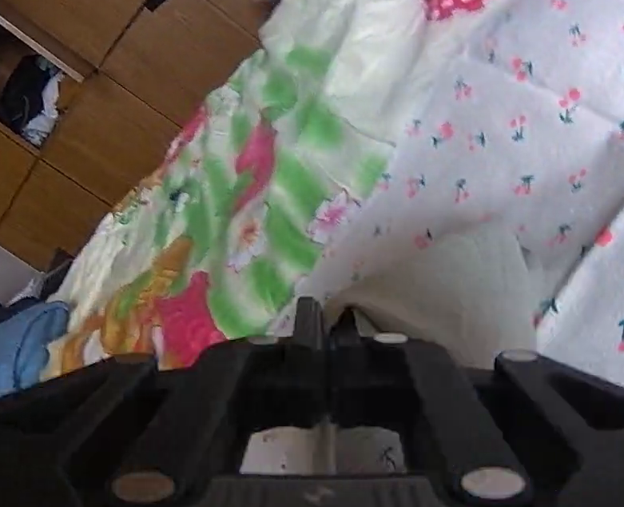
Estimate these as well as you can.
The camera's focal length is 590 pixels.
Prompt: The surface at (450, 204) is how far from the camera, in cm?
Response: 32.3 centimeters.

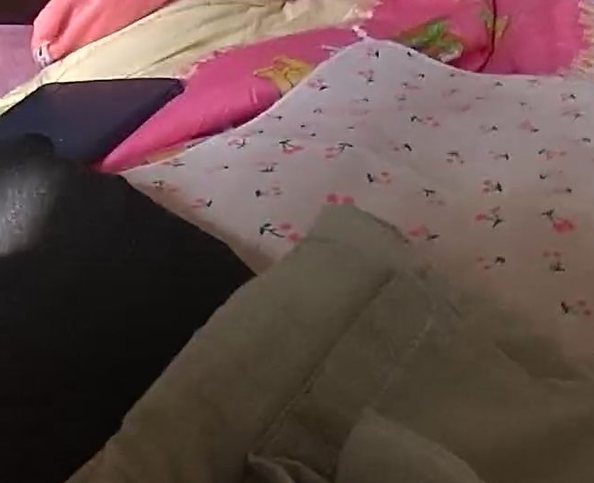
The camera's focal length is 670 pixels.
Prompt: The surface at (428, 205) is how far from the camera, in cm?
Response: 34.0 centimeters.

